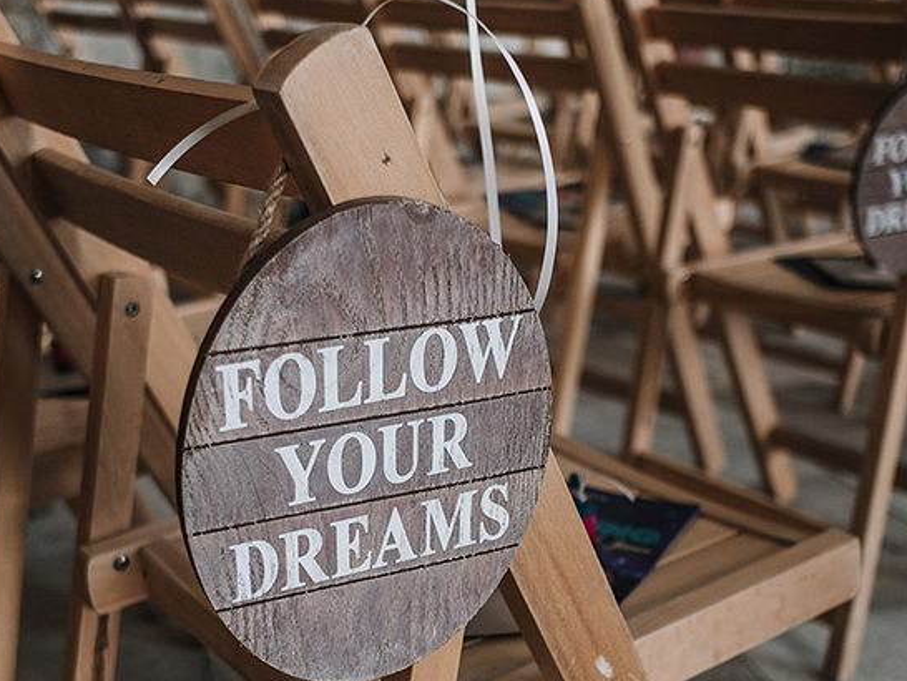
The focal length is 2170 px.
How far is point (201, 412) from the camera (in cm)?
107.1
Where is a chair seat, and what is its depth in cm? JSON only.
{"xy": [497, 670], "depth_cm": 138.6}
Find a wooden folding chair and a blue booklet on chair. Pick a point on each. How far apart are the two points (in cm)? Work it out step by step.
Wooden folding chair: pixel (2, 485), depth ≈ 162.2 cm
Blue booklet on chair: pixel (630, 532), depth ≈ 156.4 cm
Gap in the image plane ≈ 46.2 cm
Depth gap = 162.2 - 156.4 = 5.8 cm
Total distance = sqrt(gap in the image plane^2 + depth gap^2) = sqrt(46.2^2 + 5.8^2) = 46.6 cm
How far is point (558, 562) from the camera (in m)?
1.25
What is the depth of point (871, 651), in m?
2.11
